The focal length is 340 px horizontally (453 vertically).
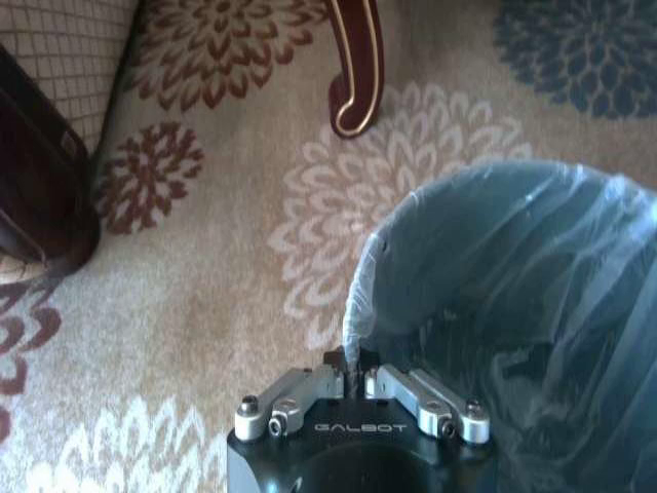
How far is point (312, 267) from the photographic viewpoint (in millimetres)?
503

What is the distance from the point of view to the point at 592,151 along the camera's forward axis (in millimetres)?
492

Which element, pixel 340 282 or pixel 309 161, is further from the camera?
pixel 309 161

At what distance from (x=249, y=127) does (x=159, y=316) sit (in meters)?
0.313

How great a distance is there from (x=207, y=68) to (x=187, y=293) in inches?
18.57

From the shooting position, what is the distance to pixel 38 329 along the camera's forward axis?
533 mm

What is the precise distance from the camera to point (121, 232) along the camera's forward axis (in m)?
0.602

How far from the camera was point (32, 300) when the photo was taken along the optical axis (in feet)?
1.848

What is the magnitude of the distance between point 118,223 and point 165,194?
3.91 inches

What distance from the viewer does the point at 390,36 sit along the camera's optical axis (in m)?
0.680

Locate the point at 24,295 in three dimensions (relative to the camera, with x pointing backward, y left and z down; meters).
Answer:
(-0.570, 0.533, 0.059)

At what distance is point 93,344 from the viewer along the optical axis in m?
0.494

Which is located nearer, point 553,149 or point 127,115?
point 553,149

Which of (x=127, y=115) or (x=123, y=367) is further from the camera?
(x=127, y=115)

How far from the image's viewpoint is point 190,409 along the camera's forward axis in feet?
1.440

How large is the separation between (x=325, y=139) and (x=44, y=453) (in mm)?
538

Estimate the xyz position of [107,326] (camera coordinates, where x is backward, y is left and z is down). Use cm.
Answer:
(-50.3, 34.4, 8.7)
